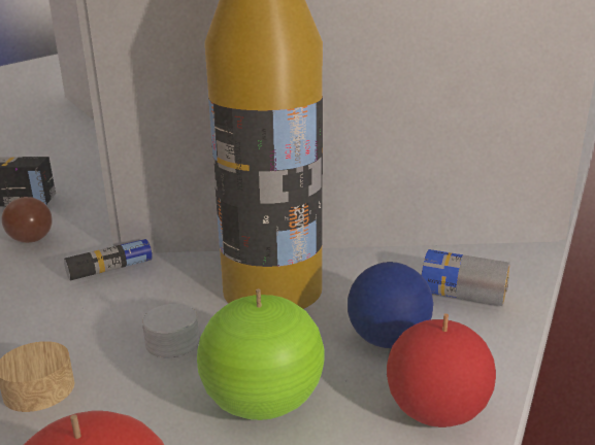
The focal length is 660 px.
| depth at the battery at (107, 259) | 53.0 centimeters |
| distant one of the point at (289, 210), the cylinder at (35, 376) | The point at (289, 210) |
| farther from camera (the point at (279, 274) vs the box at (4, 180)) | The box at (4, 180) |
| direct distance the cylinder at (35, 376)–the point at (227, 161) | 17.2 centimeters |
